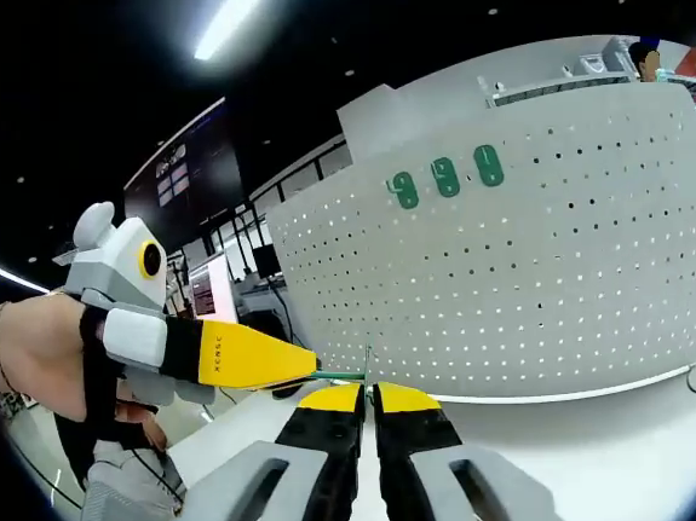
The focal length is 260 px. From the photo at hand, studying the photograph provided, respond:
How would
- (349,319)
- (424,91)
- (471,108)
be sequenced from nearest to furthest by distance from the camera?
(349,319) → (471,108) → (424,91)

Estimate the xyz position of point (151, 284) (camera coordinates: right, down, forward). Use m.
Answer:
(-0.138, 0.016, 0.140)

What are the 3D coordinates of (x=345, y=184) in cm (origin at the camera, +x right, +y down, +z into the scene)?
(-0.4, -10.5, 34.1)

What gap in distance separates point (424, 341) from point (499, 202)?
0.687 ft

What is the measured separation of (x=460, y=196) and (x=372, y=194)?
0.374 feet

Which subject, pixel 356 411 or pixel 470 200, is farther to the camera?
pixel 470 200

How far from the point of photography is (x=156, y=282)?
0.15m

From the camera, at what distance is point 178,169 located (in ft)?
2.02

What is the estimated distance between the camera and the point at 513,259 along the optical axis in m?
0.23

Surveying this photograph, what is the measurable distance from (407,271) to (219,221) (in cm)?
52.7

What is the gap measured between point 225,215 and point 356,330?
0.45m

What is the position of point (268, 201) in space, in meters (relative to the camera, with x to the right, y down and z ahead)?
(-1.624, -1.196, 4.919)

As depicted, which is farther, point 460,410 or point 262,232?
point 262,232

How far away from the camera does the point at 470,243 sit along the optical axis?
0.26 m

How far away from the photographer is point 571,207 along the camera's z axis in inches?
6.96

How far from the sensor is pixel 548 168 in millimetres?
182

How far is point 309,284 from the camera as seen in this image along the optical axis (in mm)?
451

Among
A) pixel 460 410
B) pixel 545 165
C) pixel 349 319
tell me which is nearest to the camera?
pixel 545 165

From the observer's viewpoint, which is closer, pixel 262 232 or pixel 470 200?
pixel 470 200

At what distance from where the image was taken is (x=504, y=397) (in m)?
0.27

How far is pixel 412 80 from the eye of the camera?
2.42 m

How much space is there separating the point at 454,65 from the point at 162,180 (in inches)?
115.05

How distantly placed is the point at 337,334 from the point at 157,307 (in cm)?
33.5
